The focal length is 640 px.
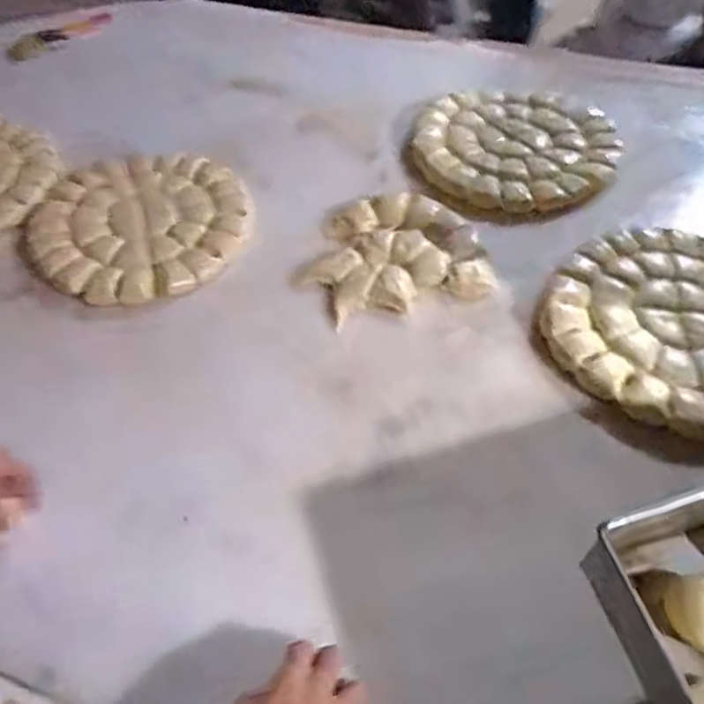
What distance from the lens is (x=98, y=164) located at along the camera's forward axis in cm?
91.2

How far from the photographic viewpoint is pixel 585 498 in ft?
1.998

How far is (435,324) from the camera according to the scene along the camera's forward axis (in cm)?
74.1

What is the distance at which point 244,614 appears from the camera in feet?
1.898

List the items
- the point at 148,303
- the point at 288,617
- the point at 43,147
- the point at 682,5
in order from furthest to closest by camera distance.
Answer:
the point at 682,5, the point at 43,147, the point at 148,303, the point at 288,617

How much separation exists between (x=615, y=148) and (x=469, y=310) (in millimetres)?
351

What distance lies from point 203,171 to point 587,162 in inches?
20.93

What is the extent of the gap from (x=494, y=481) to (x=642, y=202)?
56.2 cm

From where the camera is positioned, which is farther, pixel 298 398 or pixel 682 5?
pixel 682 5

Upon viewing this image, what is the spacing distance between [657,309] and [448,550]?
1.181 ft

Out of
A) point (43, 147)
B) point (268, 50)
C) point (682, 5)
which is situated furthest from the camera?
point (682, 5)

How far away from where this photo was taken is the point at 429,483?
635 millimetres

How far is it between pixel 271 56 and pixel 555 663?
1139 millimetres

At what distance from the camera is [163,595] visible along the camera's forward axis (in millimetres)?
577

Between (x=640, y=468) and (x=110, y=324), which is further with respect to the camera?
(x=110, y=324)

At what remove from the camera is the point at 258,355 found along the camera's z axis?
0.751 metres

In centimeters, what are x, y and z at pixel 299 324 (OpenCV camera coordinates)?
(-6.2, -3.3, 76.2)

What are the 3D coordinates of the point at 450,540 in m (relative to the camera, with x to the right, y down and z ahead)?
(0.094, 0.181, 0.618)

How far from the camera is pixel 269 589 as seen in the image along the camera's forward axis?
1.949ft

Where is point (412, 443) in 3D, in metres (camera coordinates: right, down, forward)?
(0.062, 0.094, 0.664)

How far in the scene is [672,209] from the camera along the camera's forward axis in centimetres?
93.2

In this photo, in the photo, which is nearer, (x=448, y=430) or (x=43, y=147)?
(x=448, y=430)

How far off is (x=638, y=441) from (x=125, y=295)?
59.4cm
